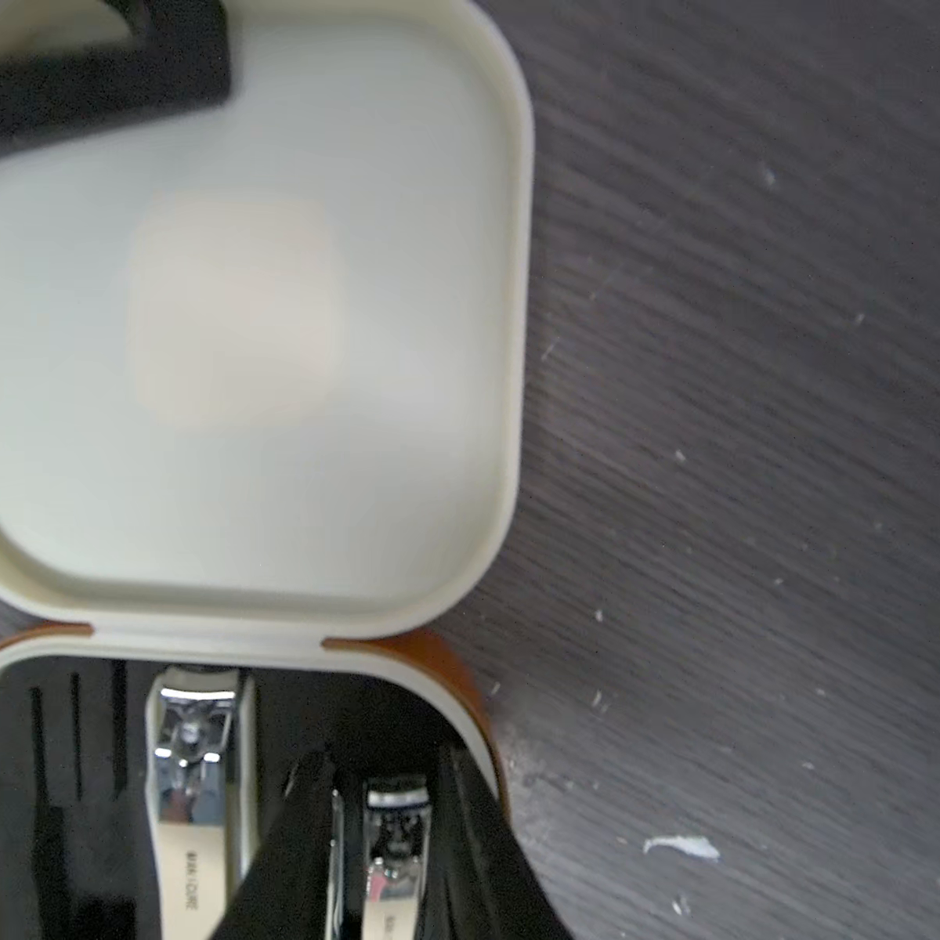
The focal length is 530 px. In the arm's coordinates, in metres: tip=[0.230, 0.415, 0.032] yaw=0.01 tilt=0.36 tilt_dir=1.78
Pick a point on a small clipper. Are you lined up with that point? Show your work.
Small clipper: at (394, 855)
Spot straight below the gripper: (417, 720)
Offset right in the picture ≈ -0.001 m
Offset up in the picture ≈ 0.007 m (measured in the arm's xy plane; from this camera angle, the point appears below the landing spot)
Picture right, in the arm's axes = (cos(yaw), sin(yaw)) = (cos(0.01), sin(0.01)) = (1.000, 0.010)
Picture up, in the arm's axes = (-sin(yaw), cos(yaw)) = (-0.010, 1.000)
Move = offset right × picture right + offset up × picture up = -0.001 × (1.000, 0.010) + 0.007 × (-0.010, 1.000) = (-0.001, 0.007) m
New position = tip + move = (0.230, 0.415) + (-0.001, 0.007) = (0.229, 0.422) m
Distance to move = √((-0.001)² + 0.007²) = 0.007 m
Lined up (within 0.02 m)? 0.007 < 0.02, so yes
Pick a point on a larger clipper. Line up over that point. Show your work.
Larger clipper: at (193, 773)
Spot straight below the gripper: (417, 720)
Offset right in the picture ≈ -0.040 m
Offset up in the picture ≈ -0.001 m
Picture right, in the arm's axes = (cos(yaw), sin(yaw)) = (cos(0.01), sin(0.01)) = (1.000, 0.010)
Picture up, in the arm's axes = (-sin(yaw), cos(yaw)) = (-0.010, 1.000)
Move = offset right × picture right + offset up × picture up = -0.040 × (1.000, 0.010) + (-0.001) × (-0.010, 1.000) = (-0.040, -0.001) m
New position = tip + move = (0.230, 0.415) + (-0.040, -0.001) = (0.190, 0.414) m
Distance to move = √((-0.040)² + (-0.001)²) = 0.040 m
Lined up to begin with (within 0.02 m)? 0.040 ≥ 0.02, so no
